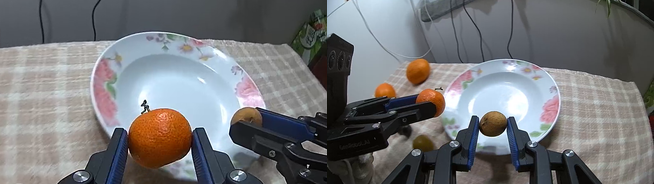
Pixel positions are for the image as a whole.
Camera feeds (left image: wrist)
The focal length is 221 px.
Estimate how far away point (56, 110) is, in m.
0.186
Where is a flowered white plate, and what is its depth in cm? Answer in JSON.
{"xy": [106, 86], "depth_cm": 18.9}
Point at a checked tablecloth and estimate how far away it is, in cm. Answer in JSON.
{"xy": [27, 97], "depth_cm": 18.5}
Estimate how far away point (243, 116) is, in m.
0.159
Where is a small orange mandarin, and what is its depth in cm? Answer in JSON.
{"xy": [160, 139], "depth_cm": 10.8}
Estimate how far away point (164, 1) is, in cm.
46.8
